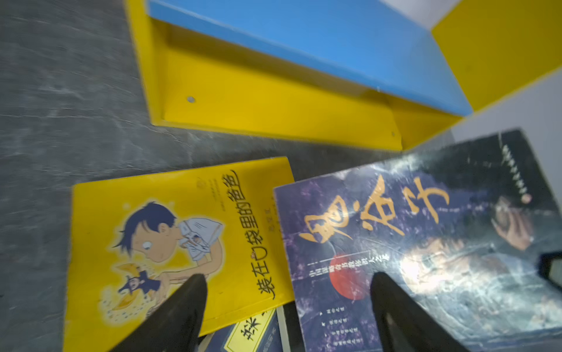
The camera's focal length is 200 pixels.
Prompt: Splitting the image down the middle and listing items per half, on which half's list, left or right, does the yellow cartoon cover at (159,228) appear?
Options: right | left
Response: left

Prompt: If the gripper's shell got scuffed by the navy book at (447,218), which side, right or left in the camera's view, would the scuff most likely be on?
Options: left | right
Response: right

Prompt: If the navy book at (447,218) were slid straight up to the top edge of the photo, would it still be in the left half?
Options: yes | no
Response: no

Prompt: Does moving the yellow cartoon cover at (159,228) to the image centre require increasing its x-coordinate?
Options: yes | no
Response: yes

